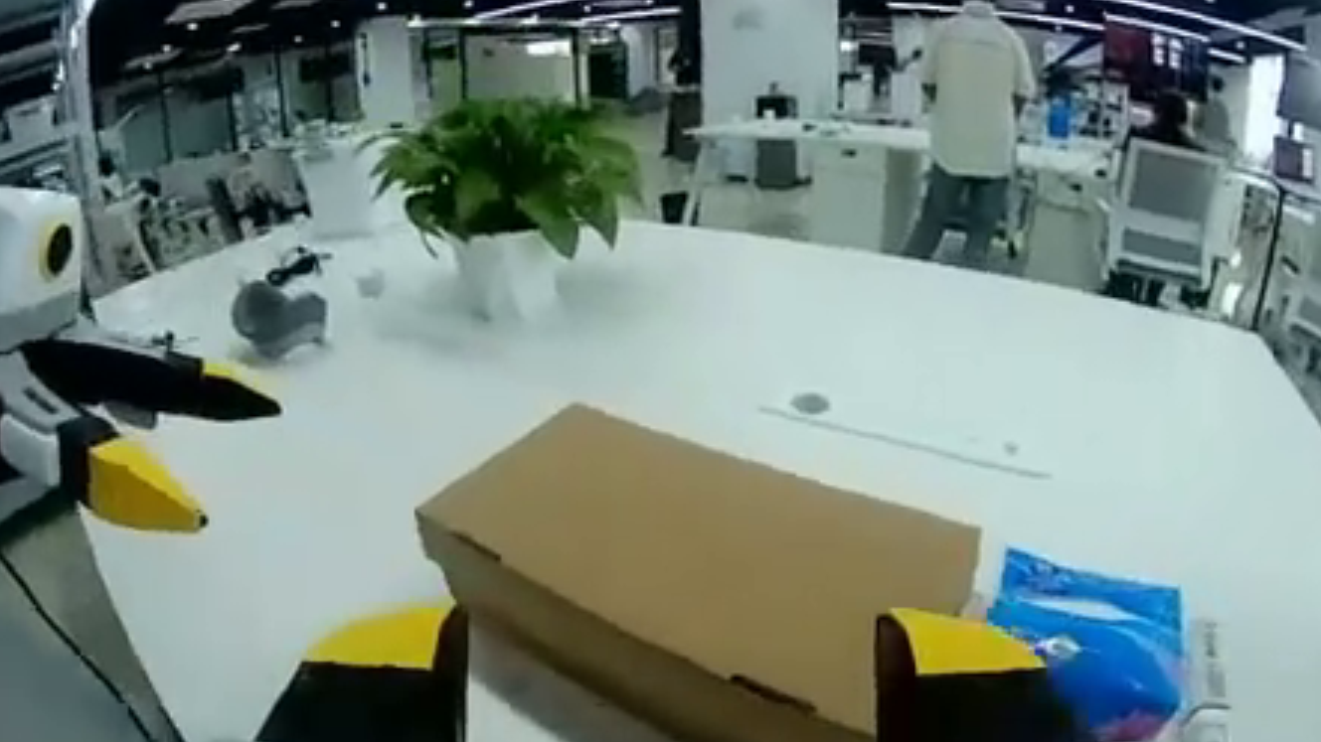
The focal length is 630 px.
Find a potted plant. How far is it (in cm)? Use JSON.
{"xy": [508, 174], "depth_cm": 75.6}
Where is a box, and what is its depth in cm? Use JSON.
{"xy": [708, 588], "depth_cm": 29.0}
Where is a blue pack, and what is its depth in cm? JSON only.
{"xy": [1104, 633], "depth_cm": 25.2}
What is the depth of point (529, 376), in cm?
70.8
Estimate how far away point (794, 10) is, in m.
5.178
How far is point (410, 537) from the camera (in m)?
0.453
